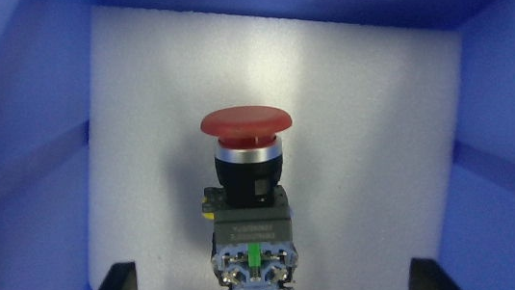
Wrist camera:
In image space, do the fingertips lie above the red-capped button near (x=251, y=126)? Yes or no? No.
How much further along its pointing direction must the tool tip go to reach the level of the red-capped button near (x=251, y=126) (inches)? 0.9 in along the approach axis.
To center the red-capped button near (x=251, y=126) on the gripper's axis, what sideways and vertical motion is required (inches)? Go 0.3 in left and 1.9 in up.
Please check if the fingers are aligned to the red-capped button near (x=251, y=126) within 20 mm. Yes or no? no
